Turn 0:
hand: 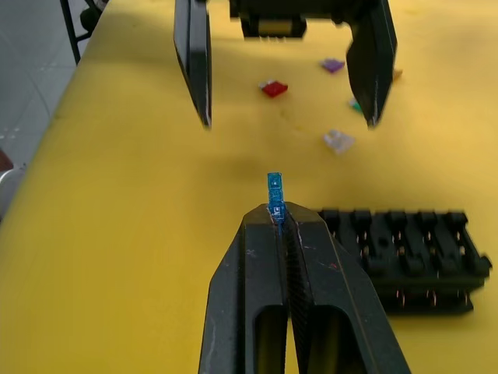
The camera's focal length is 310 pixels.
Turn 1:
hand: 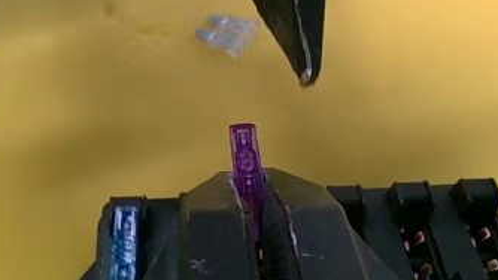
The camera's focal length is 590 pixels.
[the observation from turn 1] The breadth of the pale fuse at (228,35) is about 1.6cm.
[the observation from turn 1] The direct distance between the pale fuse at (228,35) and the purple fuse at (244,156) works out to 9.6cm.
